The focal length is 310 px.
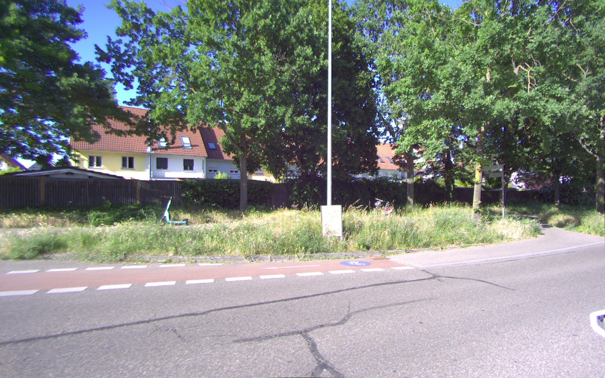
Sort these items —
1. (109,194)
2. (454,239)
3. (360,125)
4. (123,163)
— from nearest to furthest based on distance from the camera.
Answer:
(454,239) < (109,194) < (360,125) < (123,163)

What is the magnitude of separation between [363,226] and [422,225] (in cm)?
229

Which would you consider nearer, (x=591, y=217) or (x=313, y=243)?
(x=313, y=243)

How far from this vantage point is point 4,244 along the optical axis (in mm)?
7930

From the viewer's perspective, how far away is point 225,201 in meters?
19.0

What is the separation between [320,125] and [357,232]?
10.2 meters

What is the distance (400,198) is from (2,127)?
27.0 meters

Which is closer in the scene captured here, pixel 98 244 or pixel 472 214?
pixel 98 244

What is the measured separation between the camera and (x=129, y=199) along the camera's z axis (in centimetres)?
1670

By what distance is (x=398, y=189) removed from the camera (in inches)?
1024

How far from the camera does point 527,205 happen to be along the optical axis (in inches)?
1195

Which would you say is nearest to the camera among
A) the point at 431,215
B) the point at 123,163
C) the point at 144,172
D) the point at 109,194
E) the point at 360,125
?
the point at 431,215

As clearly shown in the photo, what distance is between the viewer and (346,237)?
29.9ft

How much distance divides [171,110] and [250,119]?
3.76 m

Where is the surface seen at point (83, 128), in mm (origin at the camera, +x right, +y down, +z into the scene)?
(-9128, -2464, 12787)

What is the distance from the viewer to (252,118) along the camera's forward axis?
517 inches

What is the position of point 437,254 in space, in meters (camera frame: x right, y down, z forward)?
(3.47, 1.58, 8.11)

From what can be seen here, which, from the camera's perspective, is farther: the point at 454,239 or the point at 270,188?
the point at 270,188

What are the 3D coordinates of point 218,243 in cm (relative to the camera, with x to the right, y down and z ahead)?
(-236, 139, 849)

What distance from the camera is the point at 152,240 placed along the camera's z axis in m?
7.93

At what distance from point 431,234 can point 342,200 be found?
505 inches

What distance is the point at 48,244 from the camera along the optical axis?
8036 millimetres

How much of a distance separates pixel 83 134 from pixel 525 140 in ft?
106
